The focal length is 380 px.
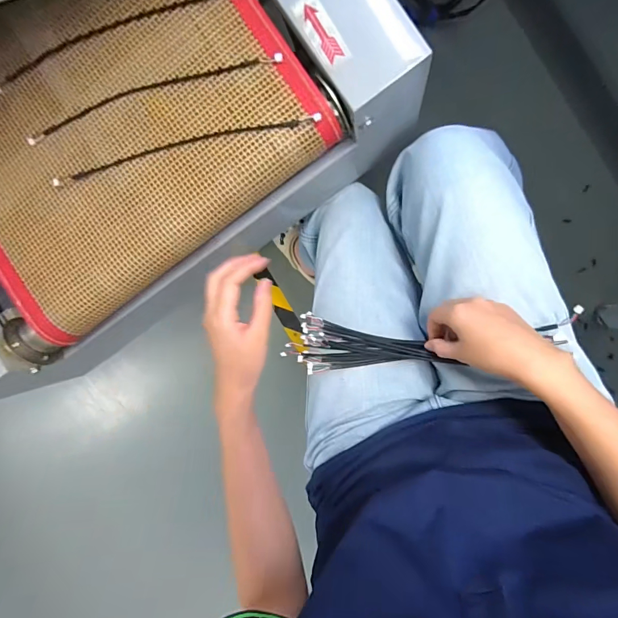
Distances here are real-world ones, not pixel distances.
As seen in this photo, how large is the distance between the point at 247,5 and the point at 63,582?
84.51 inches

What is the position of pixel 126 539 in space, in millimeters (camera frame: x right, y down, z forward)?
(-845, 1076, 1799)

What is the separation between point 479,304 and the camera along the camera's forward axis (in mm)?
345

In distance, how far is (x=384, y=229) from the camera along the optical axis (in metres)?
0.507

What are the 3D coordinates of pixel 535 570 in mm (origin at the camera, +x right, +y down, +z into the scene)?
(148, 171, 238)

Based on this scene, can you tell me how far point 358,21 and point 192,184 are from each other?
216mm

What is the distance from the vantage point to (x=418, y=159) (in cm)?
42.7

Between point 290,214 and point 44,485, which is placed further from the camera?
point 44,485

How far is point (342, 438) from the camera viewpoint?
429 millimetres

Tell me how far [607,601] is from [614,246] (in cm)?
85.8

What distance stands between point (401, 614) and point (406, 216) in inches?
15.50

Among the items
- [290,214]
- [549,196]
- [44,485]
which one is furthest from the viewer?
[44,485]

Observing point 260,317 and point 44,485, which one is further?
point 44,485

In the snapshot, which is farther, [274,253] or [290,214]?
[274,253]

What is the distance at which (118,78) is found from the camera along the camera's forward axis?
15.84 inches

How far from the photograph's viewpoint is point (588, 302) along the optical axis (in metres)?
0.842

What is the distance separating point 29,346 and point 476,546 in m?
0.486

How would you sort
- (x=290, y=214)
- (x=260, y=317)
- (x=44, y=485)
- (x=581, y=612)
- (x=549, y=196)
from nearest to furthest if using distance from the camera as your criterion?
(x=581, y=612)
(x=260, y=317)
(x=290, y=214)
(x=549, y=196)
(x=44, y=485)

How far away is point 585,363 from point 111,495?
2028 millimetres

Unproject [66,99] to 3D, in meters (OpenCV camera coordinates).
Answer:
(-0.253, -0.220, 0.412)

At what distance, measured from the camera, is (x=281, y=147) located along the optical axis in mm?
375

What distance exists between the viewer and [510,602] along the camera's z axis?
225 mm

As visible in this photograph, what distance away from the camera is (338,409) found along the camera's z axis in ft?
1.442
